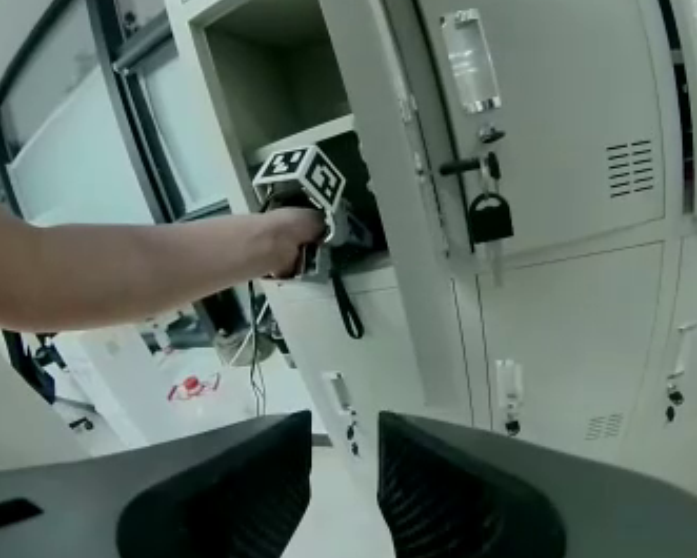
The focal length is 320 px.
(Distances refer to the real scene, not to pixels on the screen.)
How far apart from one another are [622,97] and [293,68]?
1.946 ft

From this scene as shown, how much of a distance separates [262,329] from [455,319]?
1.123 meters

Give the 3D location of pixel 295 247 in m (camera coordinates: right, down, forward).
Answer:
(-0.060, -0.036, 0.359)

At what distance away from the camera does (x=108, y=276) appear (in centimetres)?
23.4

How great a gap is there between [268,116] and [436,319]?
0.485 meters

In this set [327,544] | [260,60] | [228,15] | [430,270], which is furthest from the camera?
[327,544]

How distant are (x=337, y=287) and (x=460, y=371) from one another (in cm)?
23.4

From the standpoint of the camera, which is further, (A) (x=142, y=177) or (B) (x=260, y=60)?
(A) (x=142, y=177)

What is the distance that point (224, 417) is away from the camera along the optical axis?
1174 mm

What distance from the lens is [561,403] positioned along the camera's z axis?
1.488 ft

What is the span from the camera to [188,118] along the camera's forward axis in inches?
46.79

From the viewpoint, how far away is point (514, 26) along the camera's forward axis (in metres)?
0.251

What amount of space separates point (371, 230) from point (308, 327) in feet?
0.607

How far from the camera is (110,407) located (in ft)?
3.856

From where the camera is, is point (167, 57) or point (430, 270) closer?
point (430, 270)

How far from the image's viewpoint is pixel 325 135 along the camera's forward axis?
0.431 meters

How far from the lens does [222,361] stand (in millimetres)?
1395

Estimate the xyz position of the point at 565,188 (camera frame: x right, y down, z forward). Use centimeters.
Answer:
(24.6, -10.1, 31.2)

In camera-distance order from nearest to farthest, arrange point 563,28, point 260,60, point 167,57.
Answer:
point 563,28
point 260,60
point 167,57

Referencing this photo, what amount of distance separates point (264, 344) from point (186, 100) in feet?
3.704

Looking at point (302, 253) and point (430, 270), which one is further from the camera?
point (302, 253)

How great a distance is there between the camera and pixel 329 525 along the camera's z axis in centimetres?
98.8

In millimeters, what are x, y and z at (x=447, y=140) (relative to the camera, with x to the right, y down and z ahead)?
(116, -163, 345)
